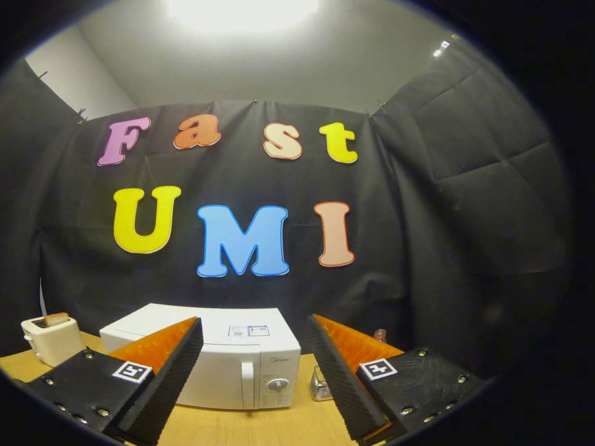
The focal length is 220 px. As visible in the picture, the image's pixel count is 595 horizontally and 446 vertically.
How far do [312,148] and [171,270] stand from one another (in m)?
0.857

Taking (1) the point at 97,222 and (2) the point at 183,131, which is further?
(2) the point at 183,131

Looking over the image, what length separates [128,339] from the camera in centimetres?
24.1

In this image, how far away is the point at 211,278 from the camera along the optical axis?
0.714m

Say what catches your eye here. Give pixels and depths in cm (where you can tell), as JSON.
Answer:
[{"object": "cream-coloured toaster", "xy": [51, 339]}, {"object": "small clear container", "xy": [320, 387]}, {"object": "vertical handle", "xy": [246, 383], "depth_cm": 25.7}, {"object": "round knob", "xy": [278, 385], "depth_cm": 28.3}, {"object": "wooden desk", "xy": [237, 435]}]

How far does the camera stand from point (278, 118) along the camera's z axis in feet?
3.194

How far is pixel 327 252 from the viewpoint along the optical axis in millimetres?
838

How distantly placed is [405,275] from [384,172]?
1.736 feet

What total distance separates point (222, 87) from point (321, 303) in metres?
2.419

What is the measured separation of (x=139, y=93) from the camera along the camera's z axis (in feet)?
5.065

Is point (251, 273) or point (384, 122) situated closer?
point (251, 273)

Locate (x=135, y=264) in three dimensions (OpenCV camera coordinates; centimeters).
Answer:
(-60.2, 17.5, 63.3)

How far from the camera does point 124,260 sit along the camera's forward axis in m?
0.618

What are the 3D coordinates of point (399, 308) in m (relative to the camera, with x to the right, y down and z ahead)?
(0.416, 0.365, 0.710)

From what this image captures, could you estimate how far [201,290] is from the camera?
69.1 cm

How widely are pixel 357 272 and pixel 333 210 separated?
0.303 m

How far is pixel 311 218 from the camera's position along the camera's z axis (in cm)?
86.3
